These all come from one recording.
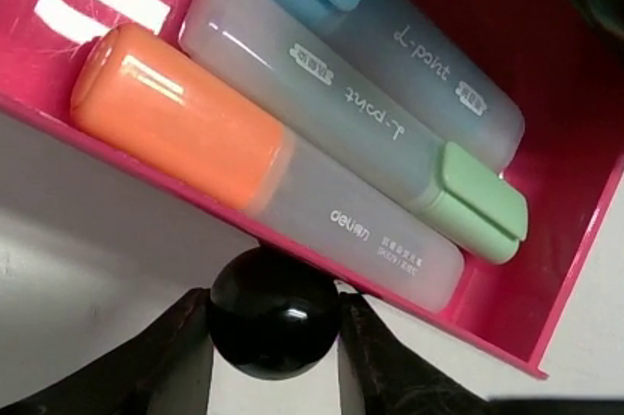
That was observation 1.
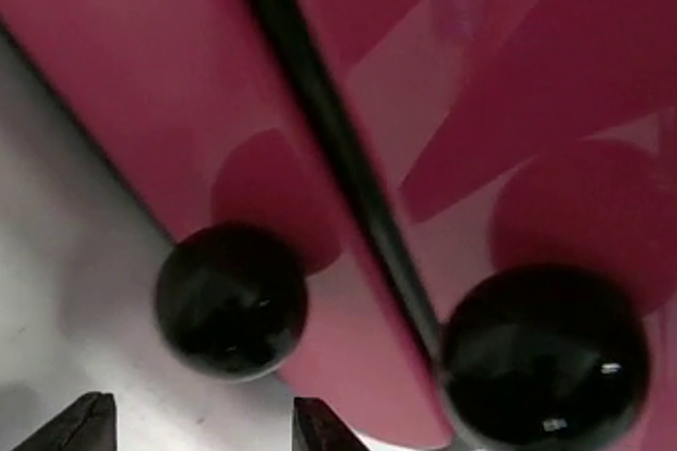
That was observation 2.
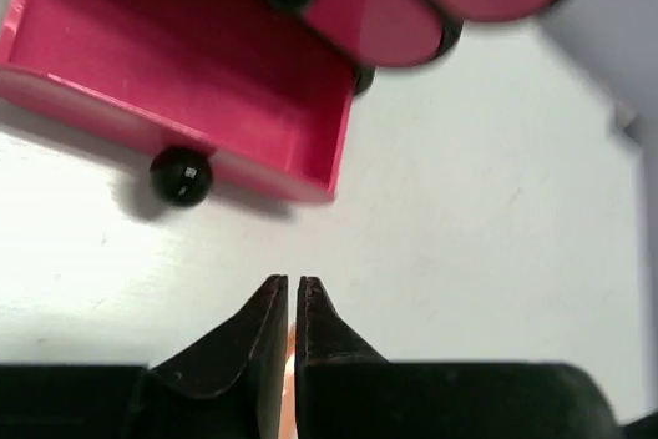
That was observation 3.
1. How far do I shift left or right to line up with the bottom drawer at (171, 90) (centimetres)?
Left 7.0 cm
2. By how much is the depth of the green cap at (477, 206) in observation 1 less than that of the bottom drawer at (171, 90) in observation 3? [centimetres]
8.7 cm
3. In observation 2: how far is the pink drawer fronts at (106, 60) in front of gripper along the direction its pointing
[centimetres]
2.9 cm
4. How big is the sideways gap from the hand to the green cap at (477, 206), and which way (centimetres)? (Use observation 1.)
Right 5.8 cm
